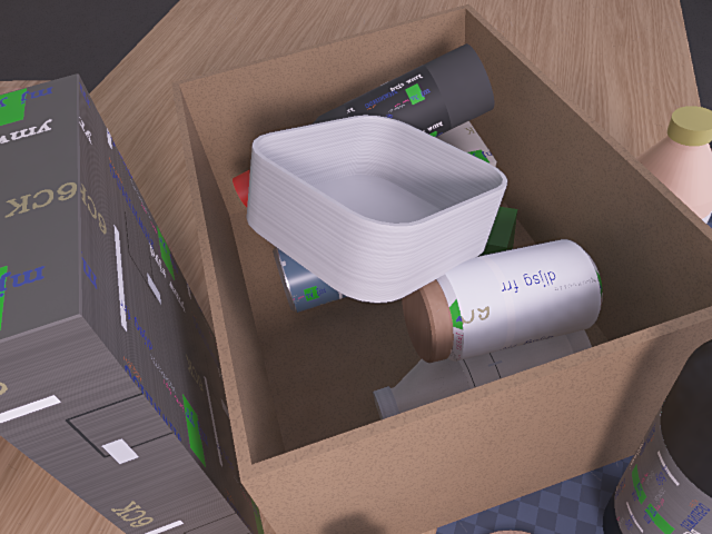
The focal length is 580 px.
how far between the jar at <504, 302> and the bin at <375, 187>
~15.1 centimeters.

Depth check: which is nearer the camera, the point at <590, 330> or the jar at <504, 302>?
The jar at <504, 302>.

What's the spatial distance between the point at <132, 347> and the point at <419, 140>?
~28.2 centimeters.

From this vantage point, how far off is the bin at <375, 187>?
~47.4 centimeters.

